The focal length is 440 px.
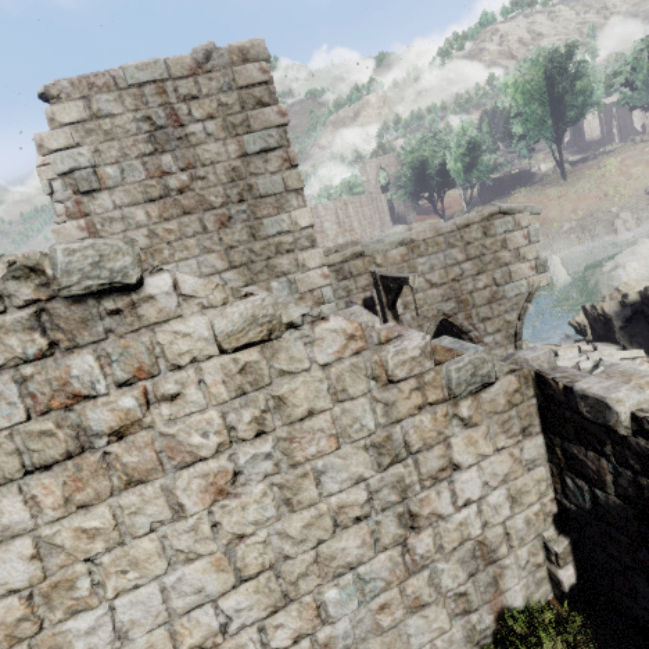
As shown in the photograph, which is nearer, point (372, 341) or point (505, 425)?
point (372, 341)

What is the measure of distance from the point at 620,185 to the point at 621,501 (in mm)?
43074

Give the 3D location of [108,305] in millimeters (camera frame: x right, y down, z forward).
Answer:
(-1965, -180, 4053)

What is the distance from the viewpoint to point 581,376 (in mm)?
5673

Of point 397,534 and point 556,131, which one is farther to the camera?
point 556,131

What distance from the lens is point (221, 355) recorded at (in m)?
4.45

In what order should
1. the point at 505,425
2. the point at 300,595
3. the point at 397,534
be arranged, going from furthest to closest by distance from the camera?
the point at 505,425, the point at 397,534, the point at 300,595

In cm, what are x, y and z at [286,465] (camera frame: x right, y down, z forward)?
(-41, 148, 480)

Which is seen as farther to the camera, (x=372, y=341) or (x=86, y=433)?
(x=372, y=341)

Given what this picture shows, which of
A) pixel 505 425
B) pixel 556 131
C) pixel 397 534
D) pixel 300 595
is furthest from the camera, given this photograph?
pixel 556 131

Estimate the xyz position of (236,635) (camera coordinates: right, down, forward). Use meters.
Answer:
(-0.92, 3.23, 4.80)

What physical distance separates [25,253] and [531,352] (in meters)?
5.98

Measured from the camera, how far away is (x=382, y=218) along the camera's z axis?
4787cm

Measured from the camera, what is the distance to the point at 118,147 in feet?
27.2

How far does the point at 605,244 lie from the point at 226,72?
33.7 meters

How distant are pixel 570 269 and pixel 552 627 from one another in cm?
2995

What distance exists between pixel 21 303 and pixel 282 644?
4.39 metres

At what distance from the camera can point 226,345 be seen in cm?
441

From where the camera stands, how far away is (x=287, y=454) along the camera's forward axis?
480cm

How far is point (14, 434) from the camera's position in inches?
155

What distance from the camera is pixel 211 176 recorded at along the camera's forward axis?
8.68 m

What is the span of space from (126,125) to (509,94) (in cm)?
4071

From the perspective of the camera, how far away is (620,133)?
6026 centimetres
